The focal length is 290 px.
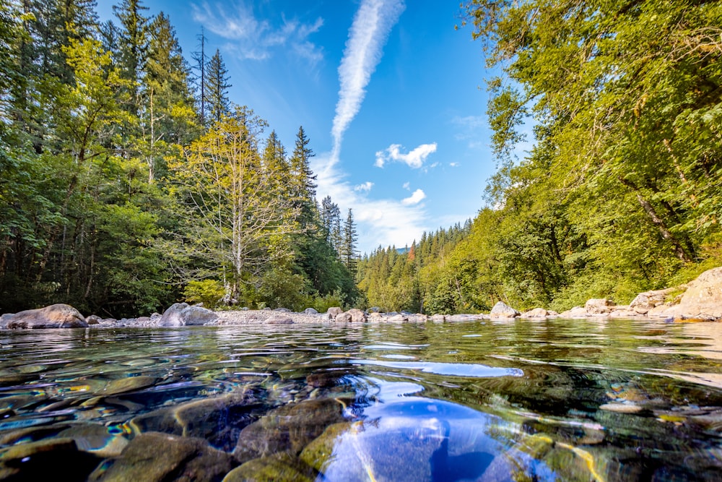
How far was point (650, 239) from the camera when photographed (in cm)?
1119

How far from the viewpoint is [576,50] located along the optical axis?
6195mm

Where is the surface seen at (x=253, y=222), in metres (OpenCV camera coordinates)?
(-5.20, -0.88, 14.04)

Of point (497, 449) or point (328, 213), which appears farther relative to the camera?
point (328, 213)

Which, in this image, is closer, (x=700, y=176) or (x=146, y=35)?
(x=700, y=176)

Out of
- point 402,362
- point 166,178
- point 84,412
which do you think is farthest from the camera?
point 166,178

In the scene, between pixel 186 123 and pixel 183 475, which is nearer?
pixel 183 475

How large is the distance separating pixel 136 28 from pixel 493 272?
35109 mm

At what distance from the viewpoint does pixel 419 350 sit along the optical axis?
2.65 m

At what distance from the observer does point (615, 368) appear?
158cm

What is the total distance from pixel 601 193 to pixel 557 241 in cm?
1118

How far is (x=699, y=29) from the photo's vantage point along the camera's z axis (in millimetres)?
4035

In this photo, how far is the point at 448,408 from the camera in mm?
1007

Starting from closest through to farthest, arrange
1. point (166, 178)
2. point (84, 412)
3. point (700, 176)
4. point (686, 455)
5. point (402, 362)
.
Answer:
point (686, 455)
point (84, 412)
point (402, 362)
point (700, 176)
point (166, 178)

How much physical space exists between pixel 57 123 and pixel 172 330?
13.0 m

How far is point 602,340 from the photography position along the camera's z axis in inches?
118

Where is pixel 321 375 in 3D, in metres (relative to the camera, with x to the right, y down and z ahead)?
(-0.22, 0.76, 1.64)

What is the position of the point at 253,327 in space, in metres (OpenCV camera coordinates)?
(-2.34, 1.88, 6.27)

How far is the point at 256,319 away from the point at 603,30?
10445 mm

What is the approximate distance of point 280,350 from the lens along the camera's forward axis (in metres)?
2.67

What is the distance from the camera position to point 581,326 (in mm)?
5430

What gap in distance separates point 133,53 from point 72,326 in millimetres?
24007

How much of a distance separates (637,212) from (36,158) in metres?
21.8
